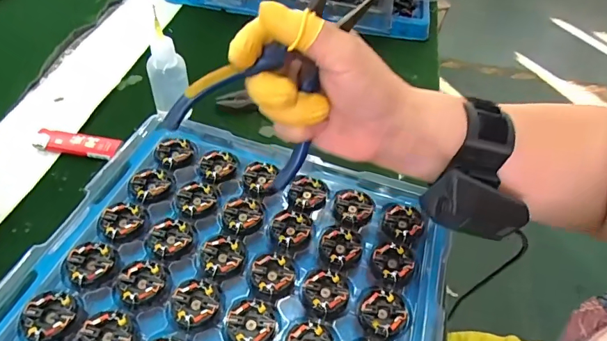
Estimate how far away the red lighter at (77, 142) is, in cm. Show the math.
Opposite edges: (33, 137), (118, 149)
Physical size ≈ 7.9 cm
Size in pixels = √((118 - 33)² + (149 - 137)²) = 86 px
Focal length ≈ 420 px
Depth = focal length × physical size / size in pixels = 420 × 7.9 / 86 = 38.6 cm
